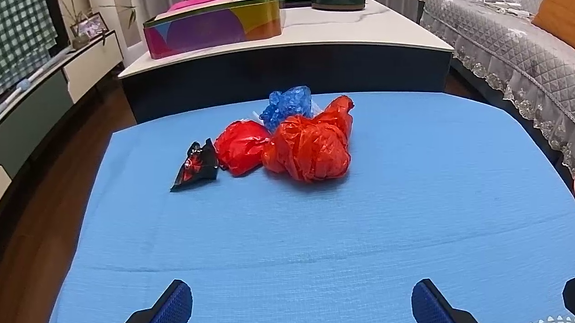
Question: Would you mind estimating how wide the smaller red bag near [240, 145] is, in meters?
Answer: about 0.073 meters

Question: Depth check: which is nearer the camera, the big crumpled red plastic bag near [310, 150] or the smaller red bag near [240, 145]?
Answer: the big crumpled red plastic bag

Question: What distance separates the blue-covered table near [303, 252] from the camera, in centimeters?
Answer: about 25.8 centimeters

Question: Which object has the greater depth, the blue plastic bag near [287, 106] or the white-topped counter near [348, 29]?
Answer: the white-topped counter

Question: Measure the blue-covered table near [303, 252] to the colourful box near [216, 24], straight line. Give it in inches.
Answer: about 15.1 inches

